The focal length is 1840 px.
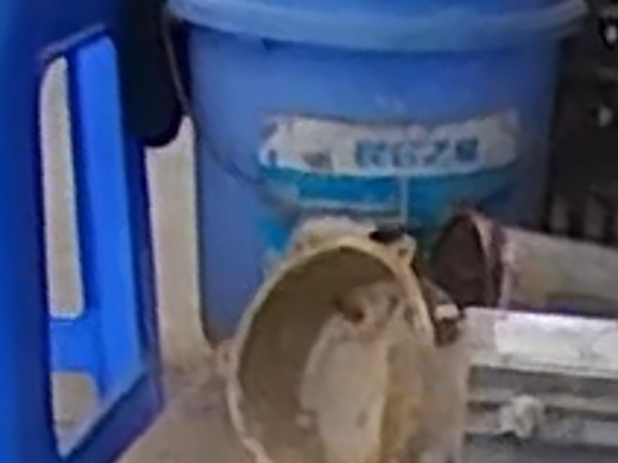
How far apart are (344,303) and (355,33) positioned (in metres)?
0.177

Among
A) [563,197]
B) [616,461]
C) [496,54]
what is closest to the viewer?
[616,461]

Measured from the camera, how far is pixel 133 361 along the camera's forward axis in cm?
140.3

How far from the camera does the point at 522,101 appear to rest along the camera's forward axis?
3.872 feet

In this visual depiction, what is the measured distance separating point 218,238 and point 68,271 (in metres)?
0.151

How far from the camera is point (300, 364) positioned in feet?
3.555

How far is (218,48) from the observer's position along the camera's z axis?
4.040 ft

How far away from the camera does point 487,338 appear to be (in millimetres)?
763

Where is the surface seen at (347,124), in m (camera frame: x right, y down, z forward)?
(0.024, -0.068, 1.172)

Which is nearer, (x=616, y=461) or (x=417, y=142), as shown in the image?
(x=616, y=461)

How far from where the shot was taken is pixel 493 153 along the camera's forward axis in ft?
3.877

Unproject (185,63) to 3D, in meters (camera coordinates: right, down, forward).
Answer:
(-0.087, -0.119, 1.303)

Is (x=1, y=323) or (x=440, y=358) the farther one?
(x=1, y=323)

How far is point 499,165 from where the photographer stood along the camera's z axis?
1183mm

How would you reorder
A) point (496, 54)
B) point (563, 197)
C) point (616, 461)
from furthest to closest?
1. point (563, 197)
2. point (496, 54)
3. point (616, 461)

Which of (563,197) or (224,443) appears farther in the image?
(563,197)

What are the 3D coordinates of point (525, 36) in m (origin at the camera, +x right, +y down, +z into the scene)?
(0.136, -0.123, 1.160)

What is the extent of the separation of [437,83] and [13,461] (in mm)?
361

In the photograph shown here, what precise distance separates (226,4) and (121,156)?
161mm

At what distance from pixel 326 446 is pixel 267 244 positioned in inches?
7.26

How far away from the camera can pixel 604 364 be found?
74.5cm

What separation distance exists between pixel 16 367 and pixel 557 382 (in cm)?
55.3

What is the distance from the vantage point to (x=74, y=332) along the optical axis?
1.459 m
